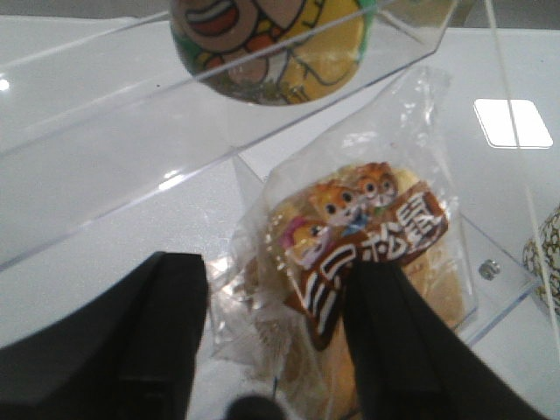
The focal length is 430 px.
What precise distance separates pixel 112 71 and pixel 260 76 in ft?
1.129

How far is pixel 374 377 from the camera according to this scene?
0.267 feet

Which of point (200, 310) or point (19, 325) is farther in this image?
point (19, 325)

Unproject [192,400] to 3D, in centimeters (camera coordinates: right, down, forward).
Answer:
(-5.3, 12.7, 26.1)

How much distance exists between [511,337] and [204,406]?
20.9cm

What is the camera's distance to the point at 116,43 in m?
0.468

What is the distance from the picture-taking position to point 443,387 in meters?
0.073

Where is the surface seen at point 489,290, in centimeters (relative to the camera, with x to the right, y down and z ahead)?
(15.3, 7.3, 31.6)

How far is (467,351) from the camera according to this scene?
0.082m

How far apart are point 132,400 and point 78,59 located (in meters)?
0.447

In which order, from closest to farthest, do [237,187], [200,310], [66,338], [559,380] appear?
[66,338]
[200,310]
[559,380]
[237,187]

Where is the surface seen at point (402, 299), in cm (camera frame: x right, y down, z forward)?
(2.7, 2.5, 9.7)

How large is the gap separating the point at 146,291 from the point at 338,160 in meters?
0.069

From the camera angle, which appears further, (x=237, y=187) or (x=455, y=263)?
(x=237, y=187)

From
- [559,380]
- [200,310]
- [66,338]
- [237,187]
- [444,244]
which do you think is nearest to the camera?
[66,338]

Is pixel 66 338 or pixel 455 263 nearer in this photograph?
pixel 66 338

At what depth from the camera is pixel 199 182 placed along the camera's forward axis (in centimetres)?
36.3

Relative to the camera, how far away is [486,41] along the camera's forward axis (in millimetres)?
516

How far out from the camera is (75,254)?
1.034ft

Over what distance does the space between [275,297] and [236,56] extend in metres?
0.078

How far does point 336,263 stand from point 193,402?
195 millimetres

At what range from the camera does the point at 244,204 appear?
35.3 centimetres

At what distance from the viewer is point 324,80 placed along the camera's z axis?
16.1 centimetres
